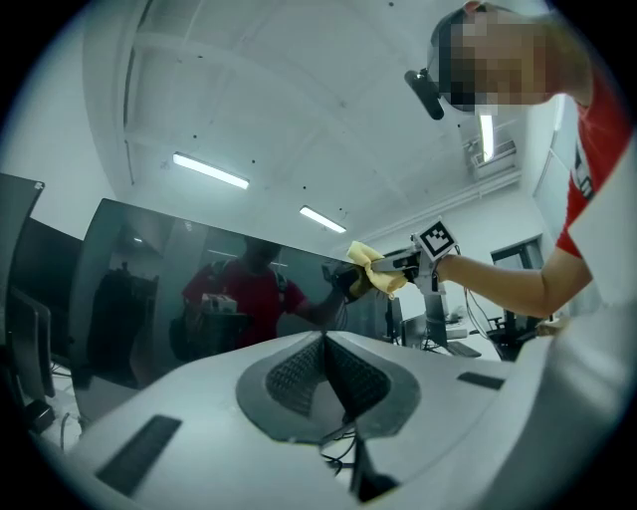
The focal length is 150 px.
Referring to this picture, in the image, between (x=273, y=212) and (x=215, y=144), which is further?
(x=273, y=212)

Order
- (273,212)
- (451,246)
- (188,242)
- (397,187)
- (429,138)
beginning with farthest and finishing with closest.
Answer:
(273,212) > (397,187) > (429,138) > (451,246) > (188,242)

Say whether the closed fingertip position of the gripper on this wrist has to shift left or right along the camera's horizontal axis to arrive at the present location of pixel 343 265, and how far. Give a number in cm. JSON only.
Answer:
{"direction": "right", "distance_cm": 4.3}

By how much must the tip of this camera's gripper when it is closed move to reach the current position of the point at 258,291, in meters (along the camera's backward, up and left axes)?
(-0.092, 0.001, 0.096)

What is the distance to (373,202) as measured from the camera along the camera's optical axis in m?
3.315

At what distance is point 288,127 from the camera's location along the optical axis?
6.000 ft

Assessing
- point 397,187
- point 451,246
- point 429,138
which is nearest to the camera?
point 451,246

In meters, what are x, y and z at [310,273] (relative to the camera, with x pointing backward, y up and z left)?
(-0.263, -0.034, 0.018)

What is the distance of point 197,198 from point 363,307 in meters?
3.936

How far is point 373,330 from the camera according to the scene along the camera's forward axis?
1.123ft

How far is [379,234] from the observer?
11.884 ft

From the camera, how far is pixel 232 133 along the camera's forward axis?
1777mm

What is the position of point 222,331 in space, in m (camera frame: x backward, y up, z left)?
(-0.159, -0.098, 0.124)

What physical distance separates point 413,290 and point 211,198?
482.1 centimetres

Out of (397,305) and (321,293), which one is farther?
(397,305)

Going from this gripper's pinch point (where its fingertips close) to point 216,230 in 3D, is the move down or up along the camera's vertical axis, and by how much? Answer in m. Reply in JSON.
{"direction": "up", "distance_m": 0.086}

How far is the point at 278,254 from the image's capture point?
0.234 metres

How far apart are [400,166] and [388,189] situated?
0.595 meters

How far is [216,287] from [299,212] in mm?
3567

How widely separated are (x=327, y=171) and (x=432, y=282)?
9.246 feet

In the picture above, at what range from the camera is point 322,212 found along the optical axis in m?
3.632

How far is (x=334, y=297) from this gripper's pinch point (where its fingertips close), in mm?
180

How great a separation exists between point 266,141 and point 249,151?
0.360m

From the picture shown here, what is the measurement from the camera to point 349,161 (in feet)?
7.821

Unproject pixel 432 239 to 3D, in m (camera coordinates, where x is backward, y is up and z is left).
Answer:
(-0.251, 0.029, -0.217)

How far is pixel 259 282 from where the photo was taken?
205 millimetres

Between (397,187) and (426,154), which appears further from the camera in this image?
(397,187)
